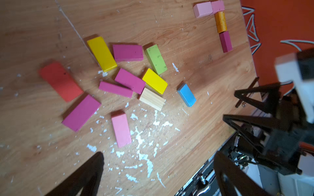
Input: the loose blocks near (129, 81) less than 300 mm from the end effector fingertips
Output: Yep.
